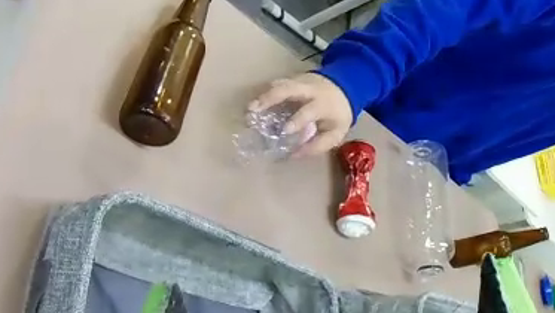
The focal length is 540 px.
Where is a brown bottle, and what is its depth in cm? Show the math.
Pixel: (162, 88)
Endpoints: (144, 54), (198, 72)
Size in the image = √((198 − 144)² + (72 − 54)²) = 57 px
Real size ≈ 5.2 cm
Depth = focal length × real size / size in the image = 540 × 5.2 / 57 = 49.3 cm
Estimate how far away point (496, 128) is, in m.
0.982
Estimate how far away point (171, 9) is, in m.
0.556
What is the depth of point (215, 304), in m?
0.481
